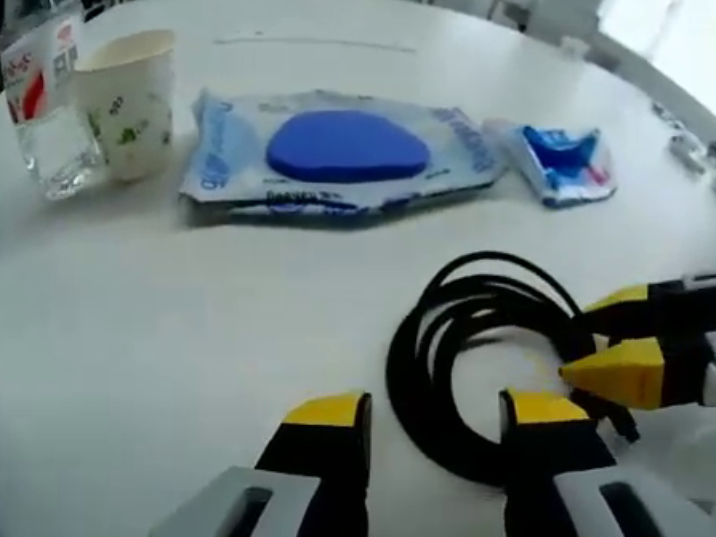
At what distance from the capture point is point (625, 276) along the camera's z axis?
0.201 meters

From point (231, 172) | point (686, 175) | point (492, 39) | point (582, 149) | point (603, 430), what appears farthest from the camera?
point (492, 39)

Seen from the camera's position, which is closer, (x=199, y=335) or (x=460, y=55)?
(x=199, y=335)

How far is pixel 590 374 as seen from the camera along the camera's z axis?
0.115 meters

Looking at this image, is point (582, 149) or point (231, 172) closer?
point (231, 172)

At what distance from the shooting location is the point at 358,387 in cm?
13.5

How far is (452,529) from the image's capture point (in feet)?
0.328

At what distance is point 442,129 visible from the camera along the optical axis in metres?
0.247

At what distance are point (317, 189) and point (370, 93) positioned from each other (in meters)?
0.166

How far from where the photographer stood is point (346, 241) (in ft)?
0.592

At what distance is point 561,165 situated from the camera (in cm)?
26.4

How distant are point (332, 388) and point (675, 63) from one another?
2.623 metres

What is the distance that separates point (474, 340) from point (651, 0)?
9.228 feet

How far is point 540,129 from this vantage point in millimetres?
331

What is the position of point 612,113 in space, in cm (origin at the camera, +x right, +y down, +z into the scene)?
(52.7, -33.2, 51.6)

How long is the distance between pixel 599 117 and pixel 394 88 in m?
0.420

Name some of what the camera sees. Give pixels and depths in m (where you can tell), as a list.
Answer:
- coiled black cable (481,359)
- white table (87,319)
- blue-pad packet (333,153): 0.205 m

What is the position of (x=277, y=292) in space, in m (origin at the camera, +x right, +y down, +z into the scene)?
(-0.038, 0.011, 0.156)
